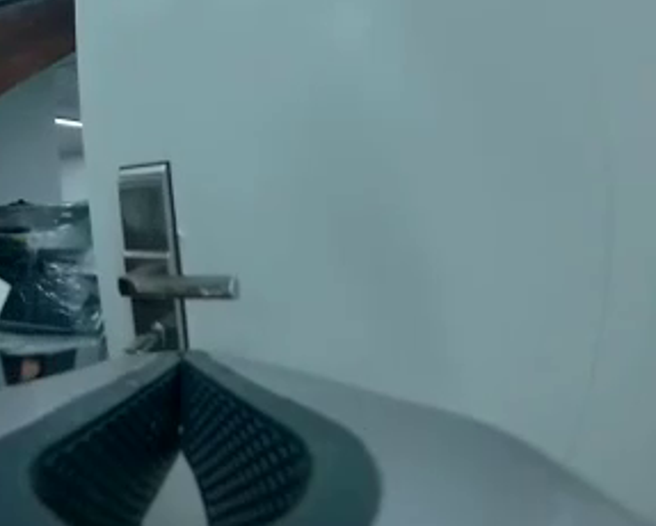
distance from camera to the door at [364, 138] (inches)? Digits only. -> 12.1
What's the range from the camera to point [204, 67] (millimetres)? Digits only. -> 292
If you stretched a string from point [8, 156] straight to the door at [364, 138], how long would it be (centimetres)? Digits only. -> 253.2
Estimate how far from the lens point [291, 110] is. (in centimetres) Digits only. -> 30.2
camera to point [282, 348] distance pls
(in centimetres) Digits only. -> 36.8
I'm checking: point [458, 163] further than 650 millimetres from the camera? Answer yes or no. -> No.
